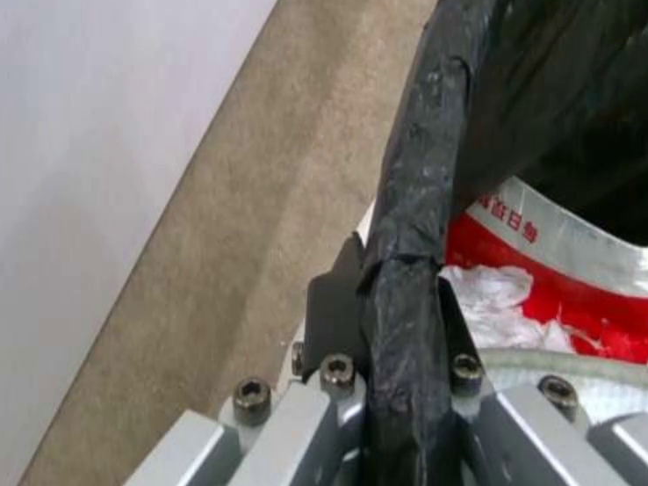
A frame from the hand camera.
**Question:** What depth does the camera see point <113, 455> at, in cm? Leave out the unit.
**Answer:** 44.1

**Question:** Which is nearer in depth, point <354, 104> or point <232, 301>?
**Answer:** point <232, 301>

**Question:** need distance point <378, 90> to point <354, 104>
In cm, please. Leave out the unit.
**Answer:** 5.1

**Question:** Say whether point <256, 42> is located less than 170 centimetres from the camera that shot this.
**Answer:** Yes.

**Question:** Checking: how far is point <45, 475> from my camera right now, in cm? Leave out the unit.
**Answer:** 42.6

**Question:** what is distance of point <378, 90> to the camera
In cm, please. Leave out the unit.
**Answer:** 71.1

